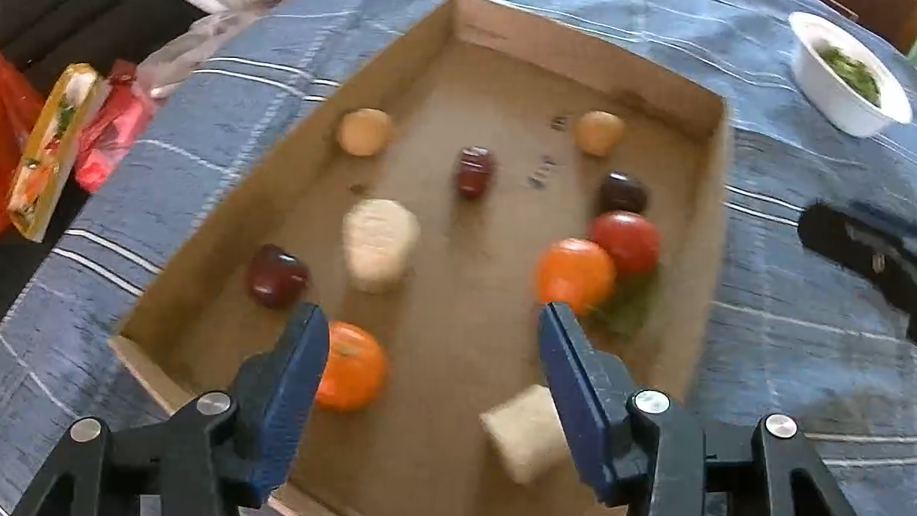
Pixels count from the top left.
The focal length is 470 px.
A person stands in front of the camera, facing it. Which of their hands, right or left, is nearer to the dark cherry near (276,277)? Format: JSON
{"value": "right"}
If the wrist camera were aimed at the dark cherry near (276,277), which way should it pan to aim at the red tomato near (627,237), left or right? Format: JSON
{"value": "right"}
